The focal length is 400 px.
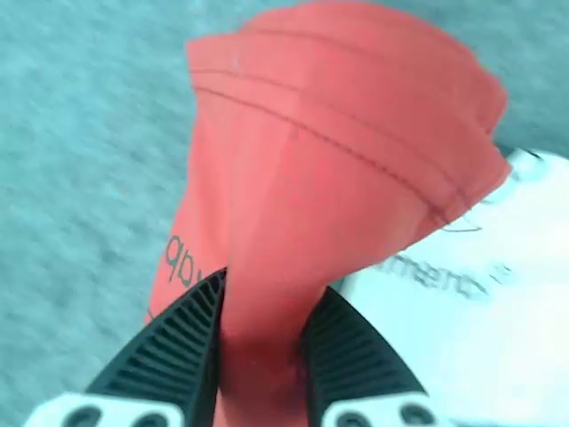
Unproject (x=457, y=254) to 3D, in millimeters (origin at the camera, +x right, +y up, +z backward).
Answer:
(98, -24, -241)

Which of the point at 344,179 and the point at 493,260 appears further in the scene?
the point at 493,260

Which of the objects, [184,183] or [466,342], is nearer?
[466,342]

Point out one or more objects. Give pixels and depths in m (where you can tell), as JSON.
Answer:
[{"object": "red shirt", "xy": [338, 160]}, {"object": "white shirt", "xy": [480, 338], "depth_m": 0.231}]

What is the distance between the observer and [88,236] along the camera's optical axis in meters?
0.28

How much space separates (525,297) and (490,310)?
22 millimetres

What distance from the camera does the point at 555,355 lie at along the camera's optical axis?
0.748ft

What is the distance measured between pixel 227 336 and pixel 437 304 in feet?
0.54

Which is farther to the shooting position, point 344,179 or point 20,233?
point 20,233

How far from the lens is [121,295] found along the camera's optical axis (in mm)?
283

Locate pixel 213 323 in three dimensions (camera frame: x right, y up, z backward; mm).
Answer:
(-21, -28, -104)

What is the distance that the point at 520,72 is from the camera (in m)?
0.29

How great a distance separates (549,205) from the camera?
23.7 centimetres

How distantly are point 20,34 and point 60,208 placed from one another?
126 millimetres

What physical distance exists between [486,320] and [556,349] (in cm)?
4.1

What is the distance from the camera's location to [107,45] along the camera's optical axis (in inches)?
11.05

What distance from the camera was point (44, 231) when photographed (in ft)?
0.92

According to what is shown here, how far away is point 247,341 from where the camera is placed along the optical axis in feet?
0.36
